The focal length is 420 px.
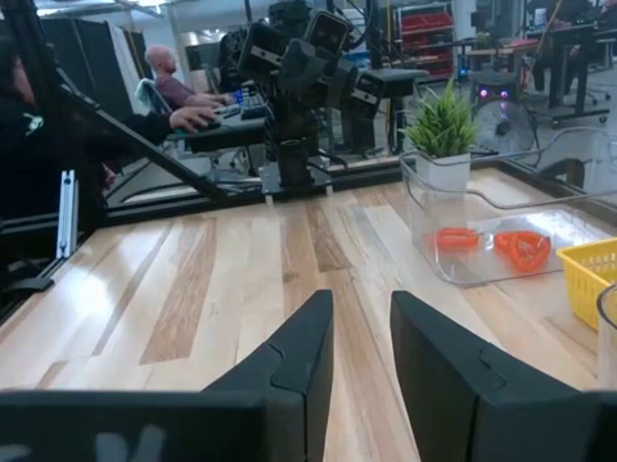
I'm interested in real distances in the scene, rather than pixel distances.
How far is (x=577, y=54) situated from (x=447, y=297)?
416.5cm

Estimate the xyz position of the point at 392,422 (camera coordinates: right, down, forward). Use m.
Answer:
(0.057, 0.130, 0.277)

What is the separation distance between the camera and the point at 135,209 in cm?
75.6

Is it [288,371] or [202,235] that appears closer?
[288,371]

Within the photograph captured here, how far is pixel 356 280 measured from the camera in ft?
1.501

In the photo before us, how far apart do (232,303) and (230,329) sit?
0.153 feet

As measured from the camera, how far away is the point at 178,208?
746 millimetres

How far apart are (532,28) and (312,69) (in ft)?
12.940

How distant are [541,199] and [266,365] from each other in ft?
2.038

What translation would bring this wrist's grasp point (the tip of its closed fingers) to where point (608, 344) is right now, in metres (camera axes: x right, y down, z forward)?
(0.174, 0.052, 0.144)

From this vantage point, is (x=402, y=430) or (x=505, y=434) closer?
(x=505, y=434)

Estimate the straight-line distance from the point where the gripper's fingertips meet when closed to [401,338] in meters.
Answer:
0.018

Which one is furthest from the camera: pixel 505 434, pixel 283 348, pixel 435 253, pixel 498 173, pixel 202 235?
pixel 498 173

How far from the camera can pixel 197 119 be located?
125.1 cm

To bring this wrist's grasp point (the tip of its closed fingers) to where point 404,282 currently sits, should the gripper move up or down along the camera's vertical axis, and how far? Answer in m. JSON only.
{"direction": "down", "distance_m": 0.036}

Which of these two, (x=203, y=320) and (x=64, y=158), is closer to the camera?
(x=203, y=320)

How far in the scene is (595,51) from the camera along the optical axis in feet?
12.428

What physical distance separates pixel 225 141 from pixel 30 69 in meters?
0.639

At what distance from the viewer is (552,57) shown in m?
3.548

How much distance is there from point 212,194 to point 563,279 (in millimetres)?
560

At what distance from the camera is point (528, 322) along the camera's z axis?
1.147 ft

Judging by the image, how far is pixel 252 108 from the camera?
4.281 ft

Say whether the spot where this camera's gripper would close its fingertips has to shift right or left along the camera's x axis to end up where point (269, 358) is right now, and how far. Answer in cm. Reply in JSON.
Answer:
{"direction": "left", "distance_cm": 2.1}

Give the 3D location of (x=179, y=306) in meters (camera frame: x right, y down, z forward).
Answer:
(-0.141, 0.082, 0.459)

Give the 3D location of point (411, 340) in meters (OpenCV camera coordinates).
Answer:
(0.021, 0.023, 0.085)

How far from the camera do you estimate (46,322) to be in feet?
1.522

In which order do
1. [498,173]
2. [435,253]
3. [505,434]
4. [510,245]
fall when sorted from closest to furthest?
[505,434] < [510,245] < [435,253] < [498,173]
